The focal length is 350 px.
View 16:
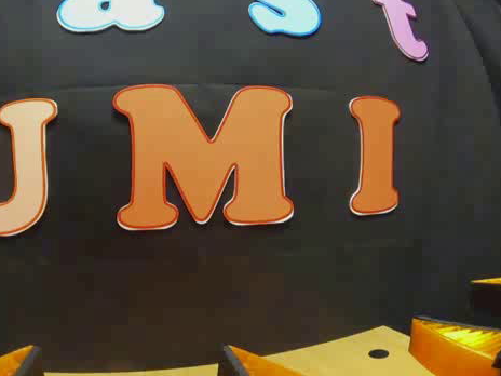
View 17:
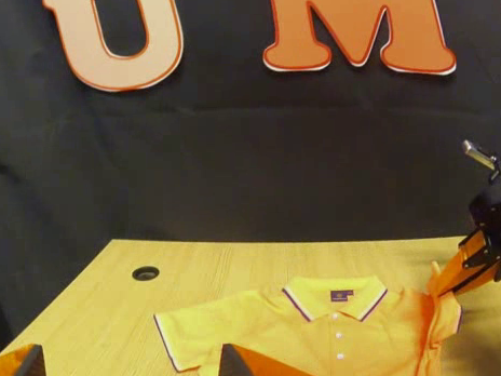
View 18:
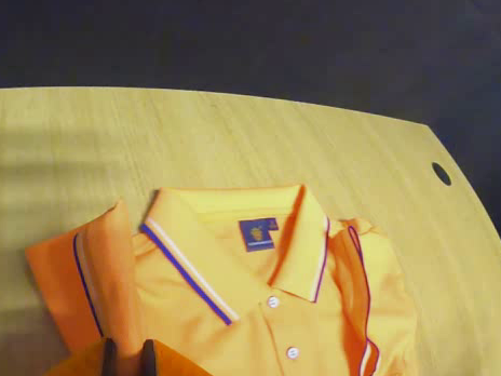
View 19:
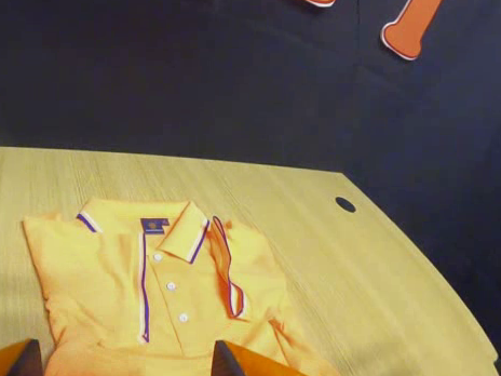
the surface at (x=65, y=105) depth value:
0.45 m
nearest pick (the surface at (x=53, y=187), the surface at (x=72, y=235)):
the surface at (x=72, y=235)
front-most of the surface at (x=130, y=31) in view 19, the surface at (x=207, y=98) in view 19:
the surface at (x=130, y=31) in view 19
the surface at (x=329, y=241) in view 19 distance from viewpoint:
0.60 m
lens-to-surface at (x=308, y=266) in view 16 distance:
0.82 m
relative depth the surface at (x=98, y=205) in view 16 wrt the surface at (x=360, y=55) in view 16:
-0.19 m
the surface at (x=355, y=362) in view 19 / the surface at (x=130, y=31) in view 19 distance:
0.59 m
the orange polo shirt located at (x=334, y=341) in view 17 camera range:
0.44 m
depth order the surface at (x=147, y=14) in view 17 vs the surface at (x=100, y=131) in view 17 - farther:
the surface at (x=100, y=131) in view 17
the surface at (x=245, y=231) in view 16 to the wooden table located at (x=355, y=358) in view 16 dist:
0.44 m
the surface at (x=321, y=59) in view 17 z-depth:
0.61 m
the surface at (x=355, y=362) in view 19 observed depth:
0.39 m
